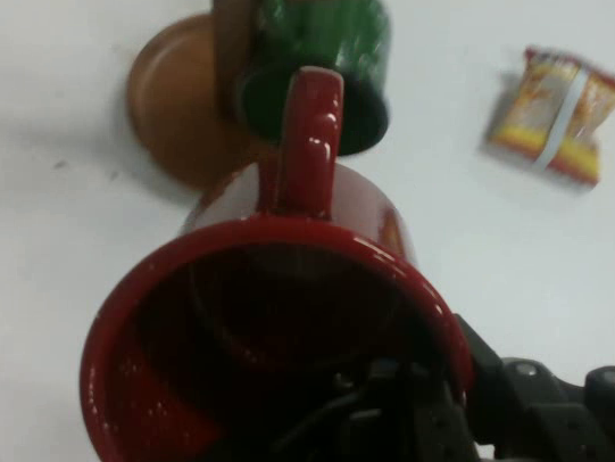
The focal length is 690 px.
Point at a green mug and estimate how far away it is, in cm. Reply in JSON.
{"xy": [341, 33], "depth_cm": 36.9}
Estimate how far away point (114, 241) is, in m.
0.46
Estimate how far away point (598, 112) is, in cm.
49.9
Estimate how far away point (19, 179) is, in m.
0.46
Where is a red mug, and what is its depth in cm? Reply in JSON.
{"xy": [159, 369], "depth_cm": 18.1}
